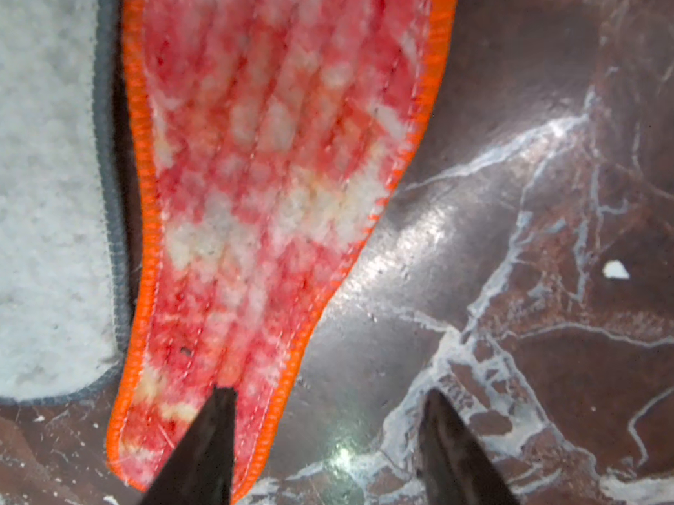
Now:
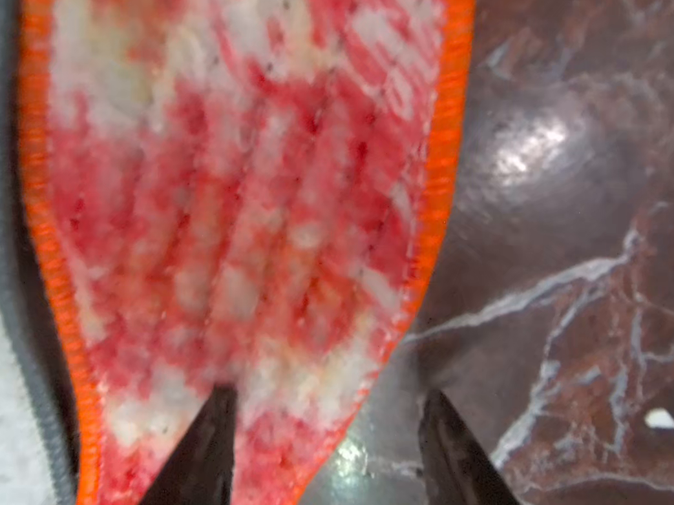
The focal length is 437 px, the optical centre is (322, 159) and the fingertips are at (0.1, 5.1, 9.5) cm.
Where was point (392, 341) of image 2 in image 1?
[398, 170]
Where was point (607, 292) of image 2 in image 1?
[571, 147]
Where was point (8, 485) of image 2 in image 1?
[80, 304]
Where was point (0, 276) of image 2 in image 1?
[100, 100]
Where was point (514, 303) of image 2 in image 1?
[497, 156]
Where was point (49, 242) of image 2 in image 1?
[137, 79]
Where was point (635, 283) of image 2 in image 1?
[593, 140]
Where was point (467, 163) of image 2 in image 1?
[461, 27]
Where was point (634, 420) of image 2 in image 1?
[593, 269]
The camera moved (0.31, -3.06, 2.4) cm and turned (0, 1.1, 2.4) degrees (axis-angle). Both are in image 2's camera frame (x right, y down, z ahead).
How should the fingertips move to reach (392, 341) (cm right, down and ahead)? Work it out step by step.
Same point in image 1: (398, 170)
Lens distortion: small
Corrected for the turn = (398, 170) rotated by (0, -1.1, -2.4) degrees = (390, 167)
Parallax in y = 167 - 341 = -174 px
Pixels from centre = 167 - 159 = 8 px
Depth = (focal length * move down - pixels from centre * move ahead) / parallax = (437 * (-3.06) - 8 * 2.4) / (-174) = (-1337.22 - 19.2) / (-174) = -1356.42 / (-174) = 7.8 cm
Right of the camera ~ 1.3 cm
Down from the camera ~ 3.0 cm
Offset = (right, down, depth) - fingertips = (1.3, 3.0, 7.8) - (0.1, 5.1, 9.5) = (1.2, -2.1, -1.7) cm
Would the fingertips close on that exact spot? no
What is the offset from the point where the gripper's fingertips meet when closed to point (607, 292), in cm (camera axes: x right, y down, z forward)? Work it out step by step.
Same point in image 1: (571, 147)
Lens distortion: small
Corrected for the turn = (571, 147) rotated by (0, -1.1, -2.4) degrees = (559, 137)
Parallax in y = 137 - 292 = -155 px
Pixels from centre = 137 - 159 = -22 px
Depth = (focal length * move down - pixels from centre * move ahead) / parallax = (437 * (-3.06) - (-22) * 2.4) / (-155) = (-1337.22 - (-52.8)) / (-155) = -1284.42 / (-155) = 8.3 cm
Right of the camera ~ 5.5 cm
Down from the camera ~ 2.4 cm
Offset = (right, down, depth) - fingertips = (5.5, 2.4, 8.3) - (0.1, 5.1, 9.5) = (5.4, -2.7, -1.2) cm
Would the fingertips close on that exact spot? no
